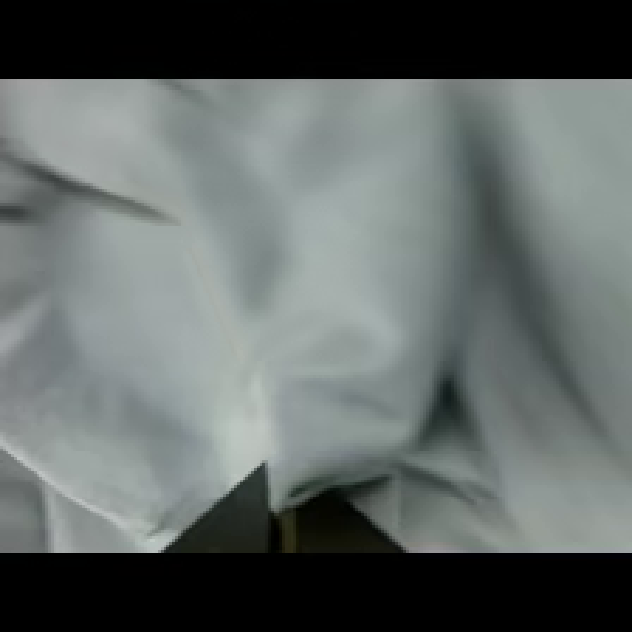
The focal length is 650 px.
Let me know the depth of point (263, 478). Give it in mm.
177mm

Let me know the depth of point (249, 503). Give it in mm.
158mm

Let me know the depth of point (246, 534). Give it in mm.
139mm

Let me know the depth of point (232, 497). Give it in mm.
161mm

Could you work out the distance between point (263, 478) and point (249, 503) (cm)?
2.0cm

